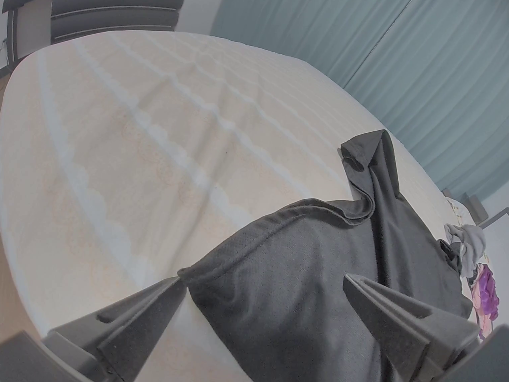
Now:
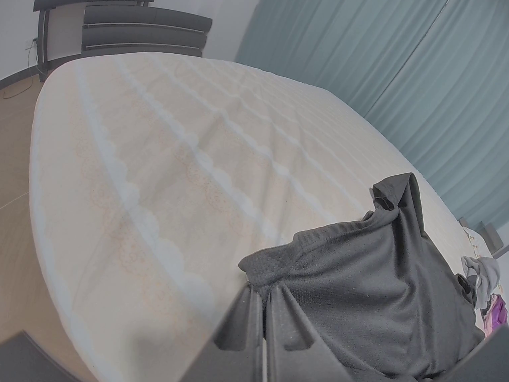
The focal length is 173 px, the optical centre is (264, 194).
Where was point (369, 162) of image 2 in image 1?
[340, 125]
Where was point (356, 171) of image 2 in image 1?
[321, 131]
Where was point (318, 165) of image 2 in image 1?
[275, 121]
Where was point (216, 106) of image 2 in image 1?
[166, 71]
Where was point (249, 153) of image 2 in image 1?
[193, 109]
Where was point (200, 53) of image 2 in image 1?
[173, 32]
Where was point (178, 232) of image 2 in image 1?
[104, 182]
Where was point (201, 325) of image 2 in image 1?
[116, 273]
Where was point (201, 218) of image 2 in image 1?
[129, 169]
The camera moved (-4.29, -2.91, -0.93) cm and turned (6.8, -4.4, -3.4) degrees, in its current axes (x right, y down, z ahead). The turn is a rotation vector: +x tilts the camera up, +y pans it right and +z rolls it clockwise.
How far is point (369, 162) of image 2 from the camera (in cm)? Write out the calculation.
In image 1: (340, 125)
Lens distortion: too large to triangulate
Estimated depth: about 39.4 cm
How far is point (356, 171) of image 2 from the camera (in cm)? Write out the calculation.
In image 1: (321, 131)
Lens distortion: too large to triangulate
Estimated depth: about 30.8 cm
